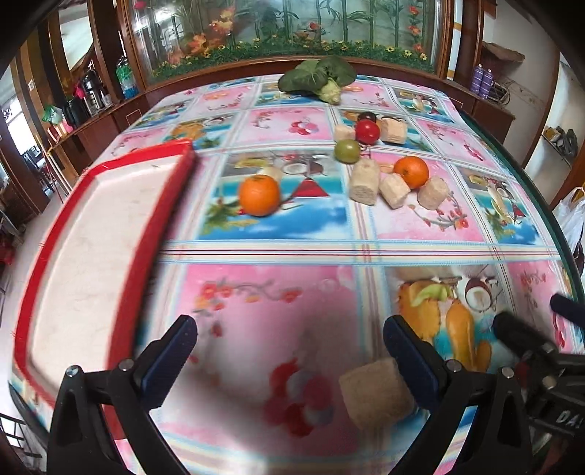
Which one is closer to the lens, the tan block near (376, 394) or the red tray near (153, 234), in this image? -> The tan block.
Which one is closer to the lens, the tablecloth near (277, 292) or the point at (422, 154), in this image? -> The tablecloth near (277, 292).
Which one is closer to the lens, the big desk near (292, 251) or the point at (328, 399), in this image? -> The point at (328, 399).
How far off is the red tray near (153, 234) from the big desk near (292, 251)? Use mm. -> Approximately 109 millimeters.
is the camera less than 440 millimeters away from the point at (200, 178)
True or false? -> True.
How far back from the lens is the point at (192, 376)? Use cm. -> Approximately 11.4 centimeters.
